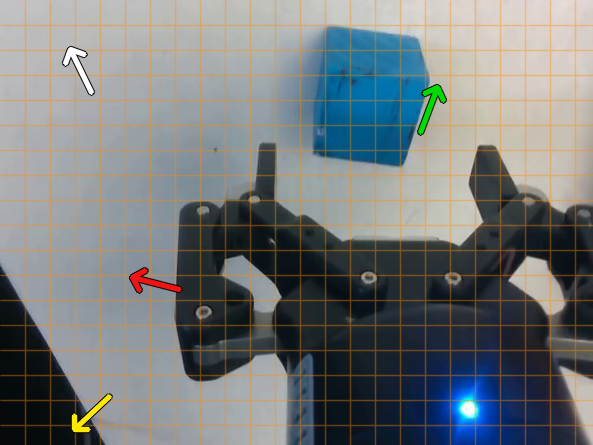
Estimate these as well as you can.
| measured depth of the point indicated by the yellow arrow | 567 mm |
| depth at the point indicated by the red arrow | 431 mm |
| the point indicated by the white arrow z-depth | 313 mm |
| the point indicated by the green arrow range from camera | 322 mm |
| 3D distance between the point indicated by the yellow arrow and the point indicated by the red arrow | 232 mm |
